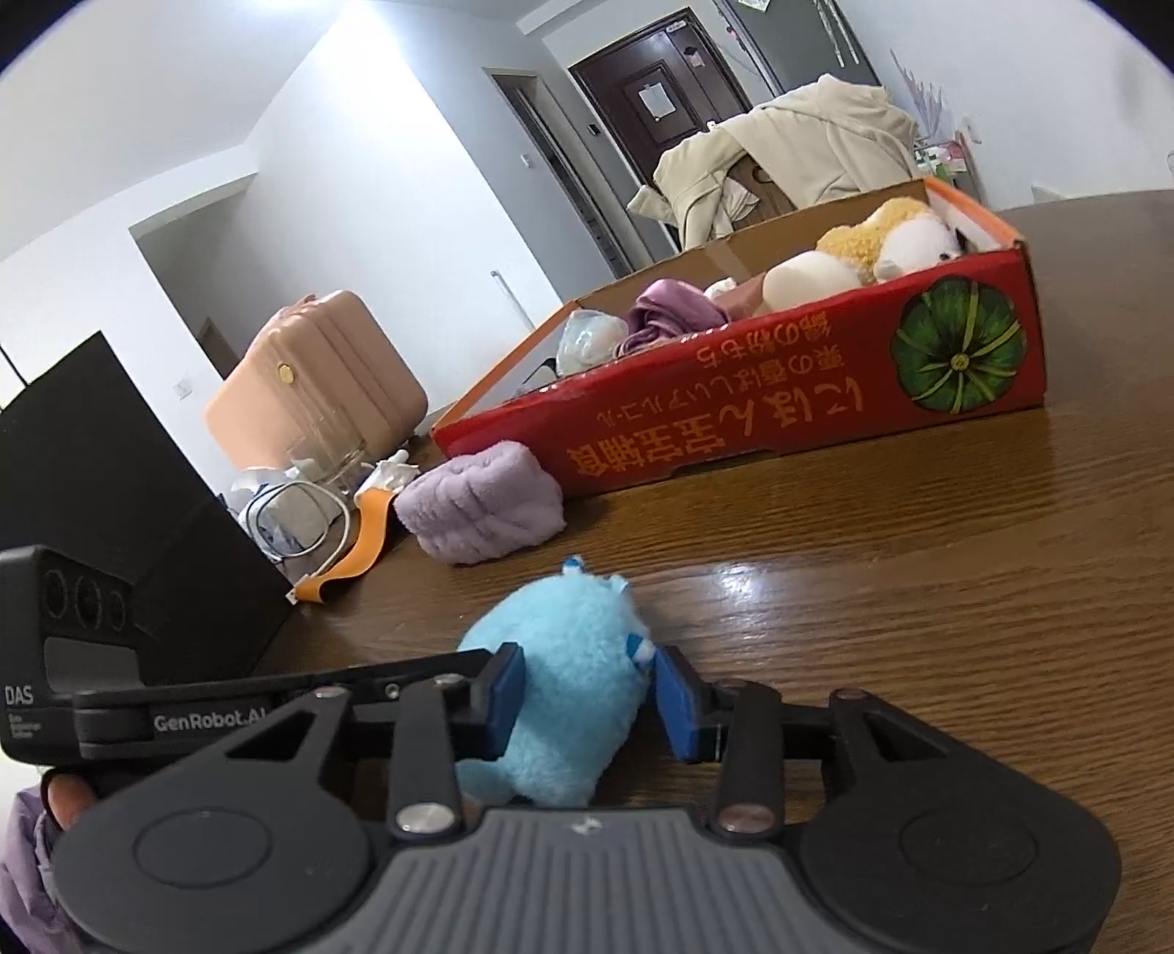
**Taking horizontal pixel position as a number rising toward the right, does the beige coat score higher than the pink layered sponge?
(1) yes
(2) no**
(1)

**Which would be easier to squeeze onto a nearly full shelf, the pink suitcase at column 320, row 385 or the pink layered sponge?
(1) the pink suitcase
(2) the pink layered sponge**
(2)

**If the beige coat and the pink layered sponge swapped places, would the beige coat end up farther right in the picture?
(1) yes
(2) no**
(2)

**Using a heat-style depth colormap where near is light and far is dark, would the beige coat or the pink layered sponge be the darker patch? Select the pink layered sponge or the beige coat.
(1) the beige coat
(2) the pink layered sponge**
(1)

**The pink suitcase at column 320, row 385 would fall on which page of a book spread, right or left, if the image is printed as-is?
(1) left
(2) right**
(1)

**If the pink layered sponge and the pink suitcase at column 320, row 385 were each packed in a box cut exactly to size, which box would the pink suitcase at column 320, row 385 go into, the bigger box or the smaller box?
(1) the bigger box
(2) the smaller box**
(1)

